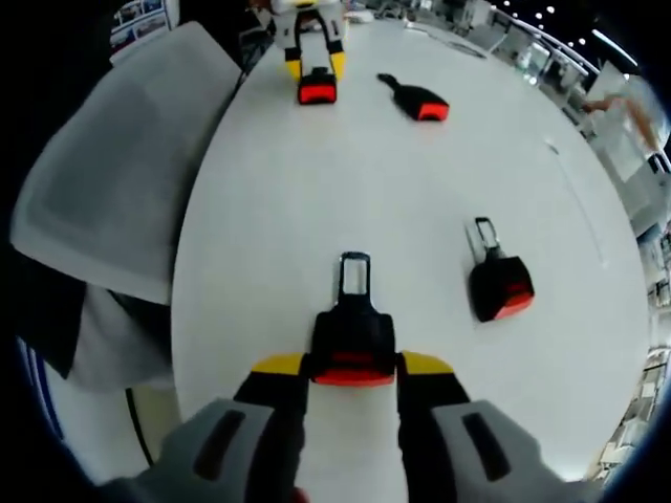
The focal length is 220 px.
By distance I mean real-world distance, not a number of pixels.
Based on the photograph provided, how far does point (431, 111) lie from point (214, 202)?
26.7 cm

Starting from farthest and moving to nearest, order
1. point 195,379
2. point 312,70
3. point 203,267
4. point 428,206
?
point 312,70 > point 428,206 > point 203,267 > point 195,379

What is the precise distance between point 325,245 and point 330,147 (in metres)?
0.110

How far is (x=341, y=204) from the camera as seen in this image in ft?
0.591

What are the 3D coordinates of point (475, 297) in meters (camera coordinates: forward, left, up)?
(0.149, -0.104, -0.033)

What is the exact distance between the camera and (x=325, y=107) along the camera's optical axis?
23.7 cm

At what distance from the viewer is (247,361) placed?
0.439ft

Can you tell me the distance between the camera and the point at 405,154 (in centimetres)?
20.6

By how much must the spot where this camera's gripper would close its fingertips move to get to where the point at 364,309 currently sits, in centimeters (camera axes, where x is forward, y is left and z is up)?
(0.5, -0.9, 2.9)

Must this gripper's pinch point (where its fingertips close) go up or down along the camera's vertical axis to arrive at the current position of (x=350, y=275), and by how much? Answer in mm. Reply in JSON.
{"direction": "up", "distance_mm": 48}

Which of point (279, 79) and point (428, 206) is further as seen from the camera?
point (279, 79)

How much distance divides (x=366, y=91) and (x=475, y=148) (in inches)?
6.82

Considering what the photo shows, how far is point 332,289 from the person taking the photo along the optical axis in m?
0.154

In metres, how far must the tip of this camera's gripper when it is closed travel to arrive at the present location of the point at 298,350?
0.037

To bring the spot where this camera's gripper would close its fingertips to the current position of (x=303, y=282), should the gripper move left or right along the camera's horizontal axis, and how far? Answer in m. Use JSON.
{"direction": "left", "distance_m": 0.032}

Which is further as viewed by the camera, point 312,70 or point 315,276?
point 312,70

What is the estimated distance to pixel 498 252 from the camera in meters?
0.155

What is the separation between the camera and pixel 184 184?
0.198 meters

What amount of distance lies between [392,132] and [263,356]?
0.252 meters

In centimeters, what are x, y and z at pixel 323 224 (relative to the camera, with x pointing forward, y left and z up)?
(17.3, 1.5, 2.4)

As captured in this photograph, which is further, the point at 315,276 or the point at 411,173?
the point at 411,173

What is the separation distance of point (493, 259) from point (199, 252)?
24.3cm

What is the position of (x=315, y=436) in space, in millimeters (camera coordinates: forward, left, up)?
(115, 19, -126)

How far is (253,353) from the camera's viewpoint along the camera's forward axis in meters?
0.136

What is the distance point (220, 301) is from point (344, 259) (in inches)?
3.94

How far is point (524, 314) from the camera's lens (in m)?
0.147

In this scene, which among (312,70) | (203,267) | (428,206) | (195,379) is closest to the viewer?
(195,379)
